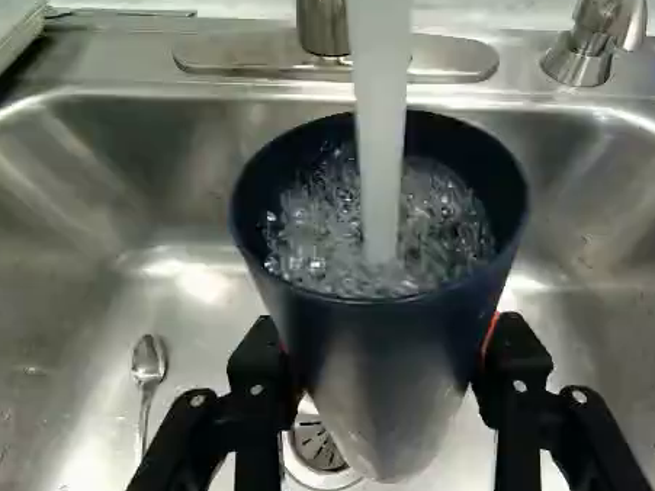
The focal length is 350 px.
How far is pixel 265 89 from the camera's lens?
27.4 cm

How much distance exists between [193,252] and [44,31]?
23.9cm

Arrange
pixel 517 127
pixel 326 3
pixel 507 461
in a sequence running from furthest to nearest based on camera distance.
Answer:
pixel 517 127 > pixel 326 3 > pixel 507 461

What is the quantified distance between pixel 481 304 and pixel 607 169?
0.263 m

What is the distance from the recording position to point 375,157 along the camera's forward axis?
83 mm

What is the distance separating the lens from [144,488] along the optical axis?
10.2 cm

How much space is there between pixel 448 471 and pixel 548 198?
10.52 inches

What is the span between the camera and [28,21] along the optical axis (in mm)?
310

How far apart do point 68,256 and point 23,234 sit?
4.1 centimetres

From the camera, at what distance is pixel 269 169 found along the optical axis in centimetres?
10.6

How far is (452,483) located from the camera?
0.994 ft

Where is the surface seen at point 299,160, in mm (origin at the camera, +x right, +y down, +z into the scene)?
(-8, -27, 113)

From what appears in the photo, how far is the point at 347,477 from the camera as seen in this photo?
1.063 ft

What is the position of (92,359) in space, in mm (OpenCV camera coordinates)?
(-228, 112, 385)

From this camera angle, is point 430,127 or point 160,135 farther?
point 160,135

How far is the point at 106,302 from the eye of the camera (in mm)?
402

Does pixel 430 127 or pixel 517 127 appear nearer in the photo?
pixel 430 127

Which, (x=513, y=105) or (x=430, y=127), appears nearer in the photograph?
(x=430, y=127)

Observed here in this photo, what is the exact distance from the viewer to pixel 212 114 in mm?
292

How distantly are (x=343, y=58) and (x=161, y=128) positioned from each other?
0.161 m

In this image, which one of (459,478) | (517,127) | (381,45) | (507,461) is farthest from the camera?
(459,478)

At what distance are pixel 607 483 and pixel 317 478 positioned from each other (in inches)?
11.82

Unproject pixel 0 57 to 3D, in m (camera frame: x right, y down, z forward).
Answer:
(-0.248, -0.144, 0.297)
